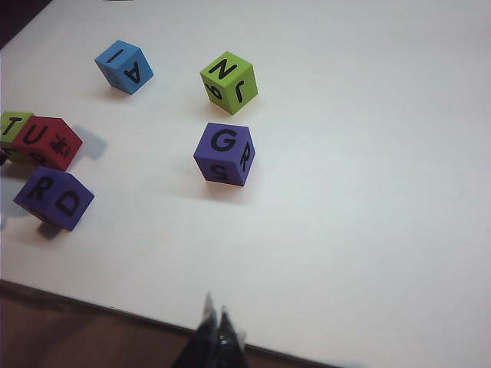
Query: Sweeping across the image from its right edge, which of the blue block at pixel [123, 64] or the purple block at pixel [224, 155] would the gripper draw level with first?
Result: The purple block.
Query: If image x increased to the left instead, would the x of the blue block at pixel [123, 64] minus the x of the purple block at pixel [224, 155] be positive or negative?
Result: Positive.
